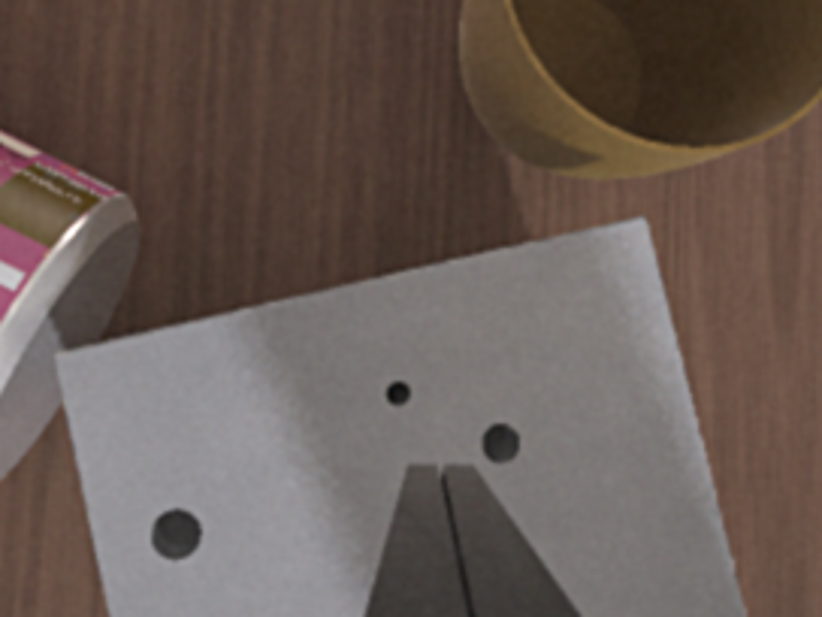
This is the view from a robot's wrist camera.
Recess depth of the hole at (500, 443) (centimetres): 1.2
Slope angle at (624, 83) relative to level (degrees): 1
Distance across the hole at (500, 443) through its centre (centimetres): 0.7
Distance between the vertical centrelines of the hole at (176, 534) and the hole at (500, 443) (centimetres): 6.1
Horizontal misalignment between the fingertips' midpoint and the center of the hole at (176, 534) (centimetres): 4.5
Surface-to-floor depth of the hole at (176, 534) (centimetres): 1.0
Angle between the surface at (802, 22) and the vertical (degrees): 1
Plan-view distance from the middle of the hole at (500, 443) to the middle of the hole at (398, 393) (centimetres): 2.1
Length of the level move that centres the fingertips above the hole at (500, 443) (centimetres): 1.6
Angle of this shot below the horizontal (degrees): 81
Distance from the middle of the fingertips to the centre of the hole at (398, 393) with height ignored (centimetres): 1.2
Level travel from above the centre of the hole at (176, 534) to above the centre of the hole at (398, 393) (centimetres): 4.6
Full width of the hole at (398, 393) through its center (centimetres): 0.5
